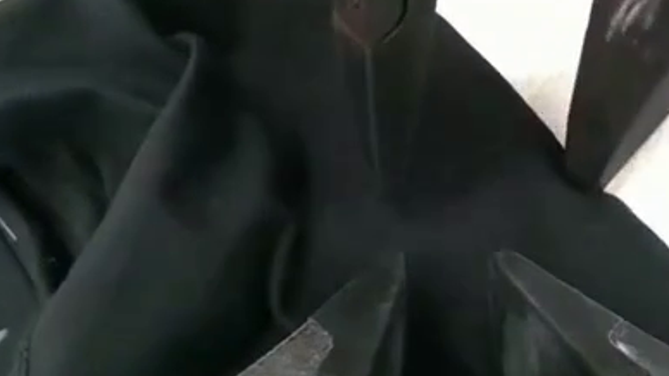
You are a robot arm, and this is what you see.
From where this photo was taken, how far away is the spot at (219, 309)?
Answer: approximately 124 mm
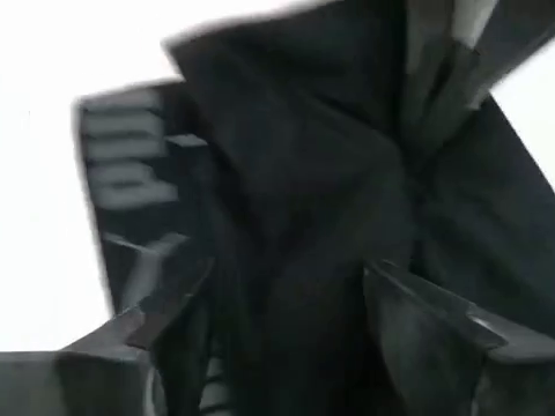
From where this photo was taken, how far away is the spot at (439, 80)?
Answer: approximately 151 mm
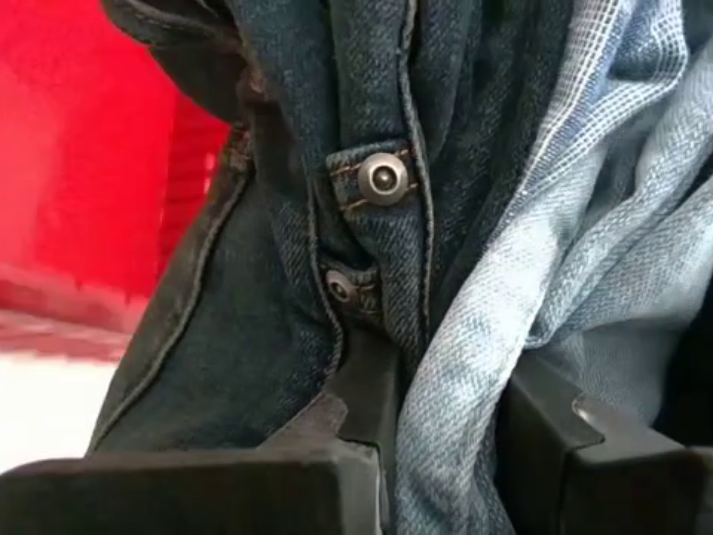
From where this photo was taken, how far away is the spot at (487, 311)?
Answer: approximately 77 mm
